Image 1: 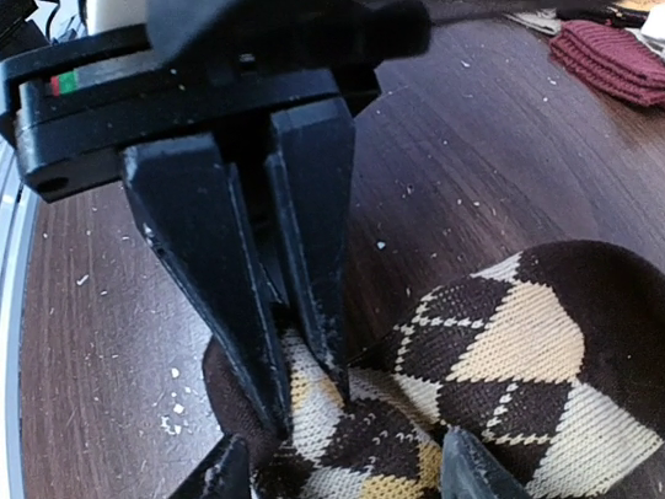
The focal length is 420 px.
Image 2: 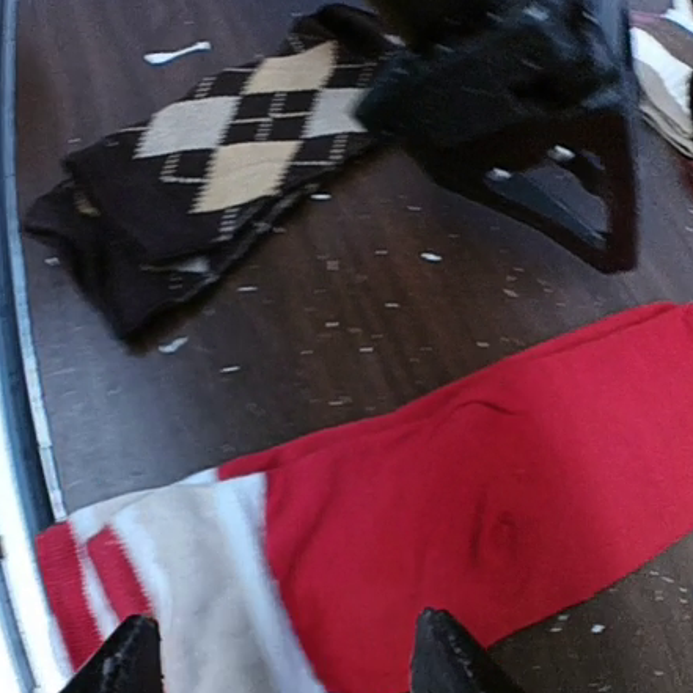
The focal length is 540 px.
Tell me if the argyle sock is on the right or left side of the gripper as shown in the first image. right
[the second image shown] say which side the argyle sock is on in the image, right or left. left
